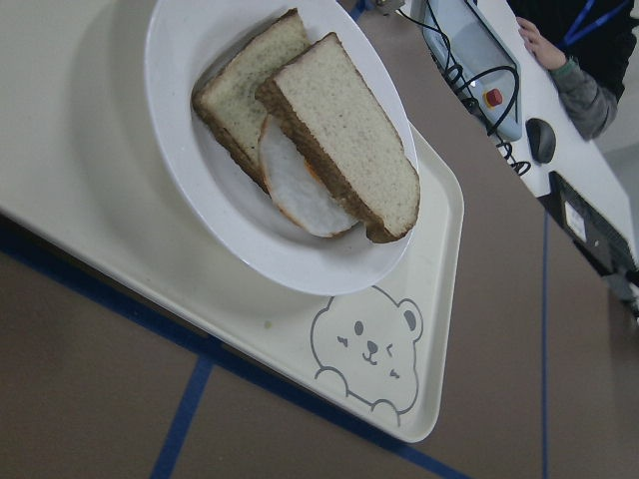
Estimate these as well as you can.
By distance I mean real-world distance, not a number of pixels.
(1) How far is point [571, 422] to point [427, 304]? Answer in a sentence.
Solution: The actual distance between point [571, 422] and point [427, 304] is close to 288 millimetres.
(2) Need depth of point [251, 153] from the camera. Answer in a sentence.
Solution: Seen from the camera, point [251, 153] lies at a depth of 269 millimetres.
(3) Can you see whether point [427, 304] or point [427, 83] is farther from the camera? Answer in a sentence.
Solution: Given point [427, 304] and point [427, 83], the farther one from the lens is point [427, 83].
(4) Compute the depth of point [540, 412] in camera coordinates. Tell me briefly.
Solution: The range from the camera to point [540, 412] is 497 millimetres.
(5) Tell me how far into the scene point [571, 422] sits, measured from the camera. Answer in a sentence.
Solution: From the viewpoint of this photo, point [571, 422] is 540 millimetres away.
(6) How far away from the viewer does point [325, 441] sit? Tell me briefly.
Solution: The camera's distance to point [325, 441] comes out to 297 millimetres.
